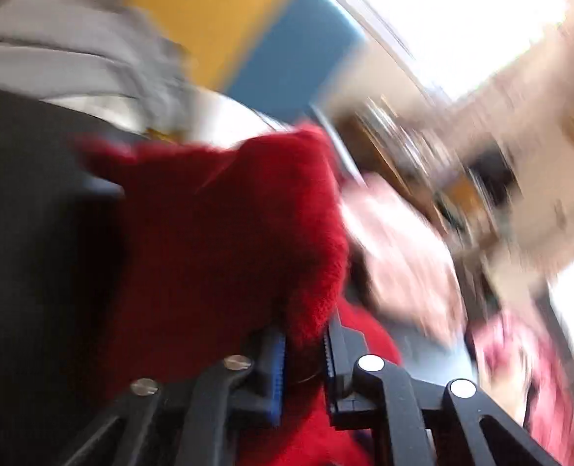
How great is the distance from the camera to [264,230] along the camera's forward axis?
0.125 metres

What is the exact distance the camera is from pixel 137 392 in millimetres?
66

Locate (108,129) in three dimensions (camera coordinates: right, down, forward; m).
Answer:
(-0.239, -0.134, 0.332)

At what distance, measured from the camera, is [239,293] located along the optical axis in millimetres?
129

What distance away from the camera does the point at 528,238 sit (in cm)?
228.6

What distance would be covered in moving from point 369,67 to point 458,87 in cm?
60.5

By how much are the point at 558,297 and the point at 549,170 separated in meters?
1.278

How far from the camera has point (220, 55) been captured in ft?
2.599

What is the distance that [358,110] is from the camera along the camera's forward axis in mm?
1469

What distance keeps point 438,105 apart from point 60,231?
72.94 inches

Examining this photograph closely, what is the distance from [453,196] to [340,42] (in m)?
1.643

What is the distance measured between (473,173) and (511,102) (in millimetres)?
923

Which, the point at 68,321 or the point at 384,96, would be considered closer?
the point at 68,321

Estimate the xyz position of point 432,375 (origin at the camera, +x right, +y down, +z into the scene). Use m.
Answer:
(0.288, 0.292, 0.506)

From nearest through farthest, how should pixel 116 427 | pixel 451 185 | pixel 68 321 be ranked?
1. pixel 116 427
2. pixel 68 321
3. pixel 451 185

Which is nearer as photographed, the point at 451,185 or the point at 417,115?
the point at 417,115

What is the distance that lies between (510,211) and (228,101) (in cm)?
291.6

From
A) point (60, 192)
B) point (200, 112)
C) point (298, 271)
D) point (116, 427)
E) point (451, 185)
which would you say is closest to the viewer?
point (116, 427)

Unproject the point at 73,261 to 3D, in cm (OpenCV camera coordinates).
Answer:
(-19.4, 2.8, 22.4)

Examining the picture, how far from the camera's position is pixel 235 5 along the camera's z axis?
68.9cm

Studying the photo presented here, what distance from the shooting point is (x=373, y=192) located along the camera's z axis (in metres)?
0.697

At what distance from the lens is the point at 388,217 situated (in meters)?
0.654

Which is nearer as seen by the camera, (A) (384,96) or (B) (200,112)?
(B) (200,112)
